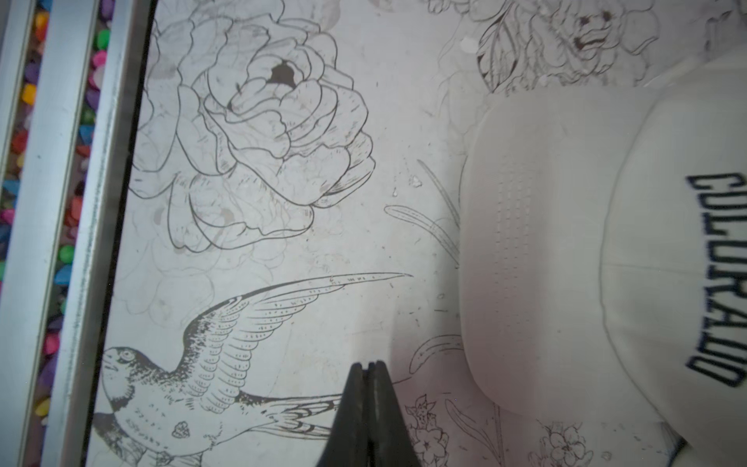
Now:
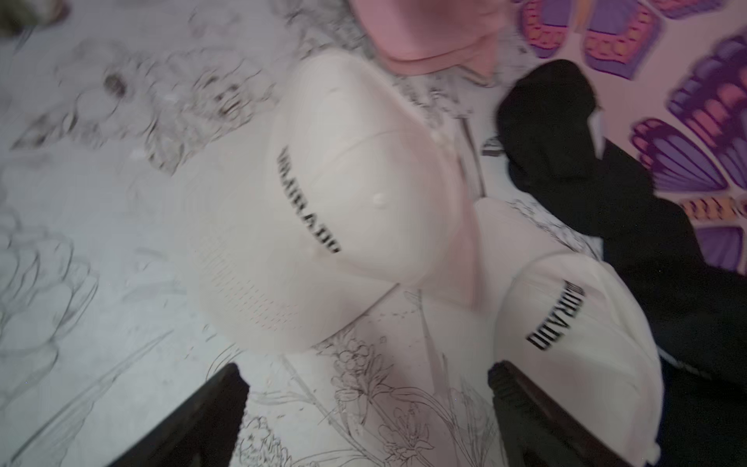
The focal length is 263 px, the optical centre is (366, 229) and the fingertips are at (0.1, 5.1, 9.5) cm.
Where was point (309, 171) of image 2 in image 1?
out of view
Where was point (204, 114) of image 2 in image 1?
[557, 34]
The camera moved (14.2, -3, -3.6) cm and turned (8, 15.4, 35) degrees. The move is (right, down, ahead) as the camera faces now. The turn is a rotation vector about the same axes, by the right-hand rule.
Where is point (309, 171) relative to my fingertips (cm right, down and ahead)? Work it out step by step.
Same point in image 1: out of view, so can't triangulate
Estimated depth ≈ 15.6 cm
Right of the camera ≈ -3.4 cm
Down from the camera ≈ -3.2 cm
From the fingertips = (right, down, depth) − fingertips = (-3.4, -3.2, 15.6) − (0.1, 5.1, 9.5) = (-3.5, -8.3, 6.1) cm
Would the fingertips close on that exact spot? no
